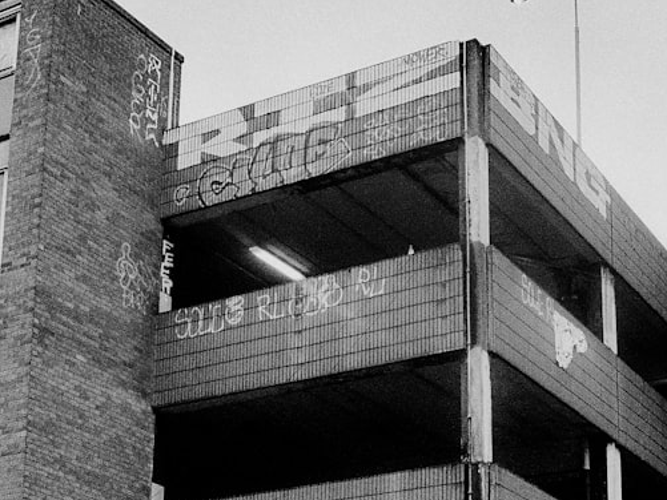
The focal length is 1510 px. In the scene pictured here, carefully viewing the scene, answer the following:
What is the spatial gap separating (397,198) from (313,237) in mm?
1778

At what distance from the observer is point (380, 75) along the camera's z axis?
18.0 metres

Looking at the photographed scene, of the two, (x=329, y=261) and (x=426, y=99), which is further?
(x=329, y=261)

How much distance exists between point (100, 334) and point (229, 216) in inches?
100

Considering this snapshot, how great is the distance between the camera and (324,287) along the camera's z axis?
17.7 m

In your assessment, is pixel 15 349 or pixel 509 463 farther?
pixel 509 463

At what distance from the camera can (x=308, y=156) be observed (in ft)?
60.1

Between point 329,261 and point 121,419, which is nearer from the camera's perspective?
point 121,419

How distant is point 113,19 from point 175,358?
4.42 meters

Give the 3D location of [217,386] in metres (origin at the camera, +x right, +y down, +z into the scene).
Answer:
(-1.39, 1.64, 18.11)

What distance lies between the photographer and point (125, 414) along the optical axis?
59.1 ft

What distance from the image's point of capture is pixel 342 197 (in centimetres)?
1917

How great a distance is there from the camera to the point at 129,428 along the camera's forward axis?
1806cm

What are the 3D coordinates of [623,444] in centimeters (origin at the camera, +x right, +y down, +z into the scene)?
(381, 256, 2006)

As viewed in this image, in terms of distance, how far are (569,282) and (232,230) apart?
4808mm

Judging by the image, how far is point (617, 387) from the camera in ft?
65.8

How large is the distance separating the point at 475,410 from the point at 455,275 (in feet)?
5.04

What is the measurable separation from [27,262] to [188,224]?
2.76 m

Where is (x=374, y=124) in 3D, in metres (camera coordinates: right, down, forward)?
(0.49, -1.49, 17.87)

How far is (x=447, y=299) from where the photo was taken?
16.7 m

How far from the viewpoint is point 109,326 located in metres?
18.1
